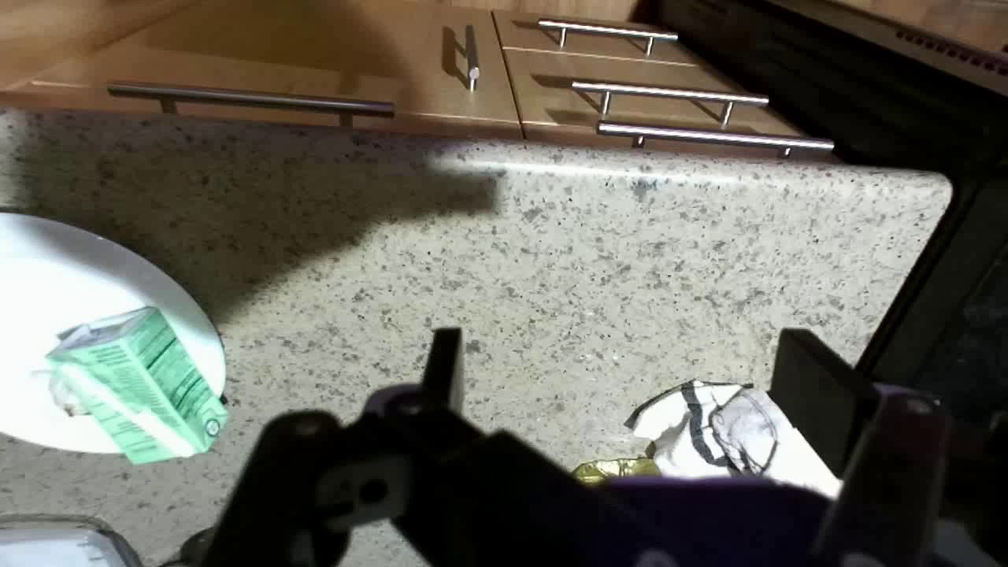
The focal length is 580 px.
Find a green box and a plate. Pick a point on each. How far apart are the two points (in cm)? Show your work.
Green box: at (142, 394), depth ≈ 40.1 cm
Plate: at (55, 276), depth ≈ 39.8 cm
Gap across the image ≈ 10.1 cm
Depth gap = 40.1 - 39.8 = 0.3 cm
Distance = sqrt(gap across the image^2 + depth gap^2) = sqrt(10.1^2 + 0.3^2) = 10.1 cm
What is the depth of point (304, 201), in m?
0.391
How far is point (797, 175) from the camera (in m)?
0.416
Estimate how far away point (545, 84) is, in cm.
54.8
